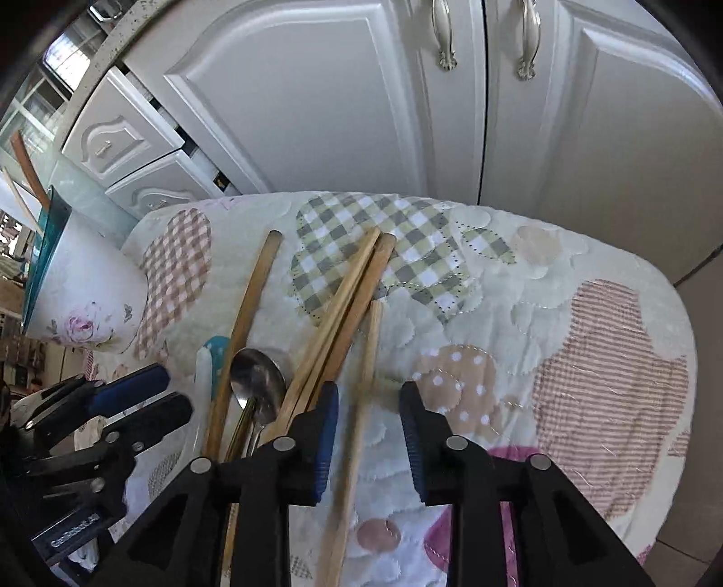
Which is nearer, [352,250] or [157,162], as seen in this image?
[352,250]

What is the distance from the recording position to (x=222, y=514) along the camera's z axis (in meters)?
0.056

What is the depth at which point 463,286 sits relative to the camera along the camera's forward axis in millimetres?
132

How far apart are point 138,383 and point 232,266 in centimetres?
10.2

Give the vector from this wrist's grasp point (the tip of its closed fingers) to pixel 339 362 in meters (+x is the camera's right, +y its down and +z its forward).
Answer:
(-0.013, -0.016, 0.004)

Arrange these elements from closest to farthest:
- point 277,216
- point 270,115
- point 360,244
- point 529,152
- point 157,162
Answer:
point 360,244, point 277,216, point 529,152, point 270,115, point 157,162

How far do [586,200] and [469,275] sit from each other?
297 millimetres

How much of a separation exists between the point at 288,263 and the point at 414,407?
0.113 meters

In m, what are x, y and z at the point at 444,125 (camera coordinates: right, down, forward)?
(0.089, -0.216, 0.243)

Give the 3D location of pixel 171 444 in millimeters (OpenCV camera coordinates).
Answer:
(-137, 87, 148)

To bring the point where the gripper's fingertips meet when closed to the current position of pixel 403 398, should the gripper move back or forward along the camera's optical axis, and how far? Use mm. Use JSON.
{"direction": "back", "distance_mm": 21}

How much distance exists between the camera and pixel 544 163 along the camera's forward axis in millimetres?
236

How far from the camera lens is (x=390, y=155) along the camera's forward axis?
0.313 meters

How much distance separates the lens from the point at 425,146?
11.19 inches

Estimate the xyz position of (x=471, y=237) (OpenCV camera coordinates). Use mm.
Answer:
(58, -45, 137)

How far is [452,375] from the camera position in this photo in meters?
0.123

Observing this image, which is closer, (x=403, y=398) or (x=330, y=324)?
(x=403, y=398)

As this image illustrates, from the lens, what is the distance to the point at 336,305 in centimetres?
14.0

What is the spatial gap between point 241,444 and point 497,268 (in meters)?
0.166

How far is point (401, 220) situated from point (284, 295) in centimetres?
8.0

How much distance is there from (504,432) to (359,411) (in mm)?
69

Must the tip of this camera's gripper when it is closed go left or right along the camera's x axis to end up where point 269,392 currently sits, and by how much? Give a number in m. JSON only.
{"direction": "left", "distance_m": 0.047}

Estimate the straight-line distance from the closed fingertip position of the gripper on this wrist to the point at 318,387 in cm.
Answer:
2.4

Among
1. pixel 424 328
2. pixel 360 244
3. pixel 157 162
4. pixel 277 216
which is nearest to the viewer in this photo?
pixel 424 328

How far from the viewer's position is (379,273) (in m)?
0.143

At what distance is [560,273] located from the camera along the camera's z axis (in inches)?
4.72

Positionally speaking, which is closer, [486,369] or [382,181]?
[486,369]
